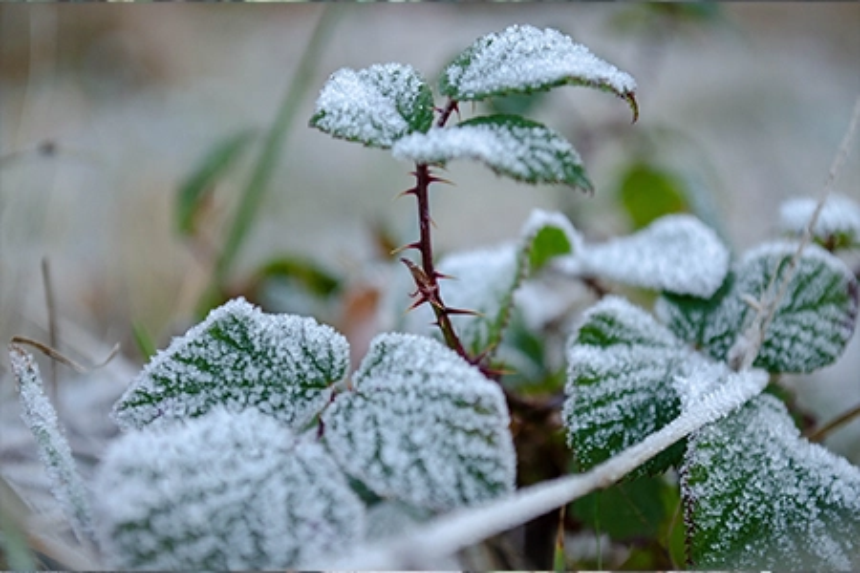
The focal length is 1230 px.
[INFO] sensor-to-pixel 755,486 distance: 211 mm.
[INFO] pixel 408,415 → the thorny stem at 427,253 length: 33 mm.
[INFO] pixel 383,396 ↔ pixel 755,486 distance: 67 mm.
[INFO] measured depth of pixel 383,396: 197 mm.
[INFO] distance from camera to the thorny stem at 427,253: 213 mm.
[INFO] distance from camera to pixel 408,415: 193 mm.
[INFO] depth at pixel 465,457: 188 mm.
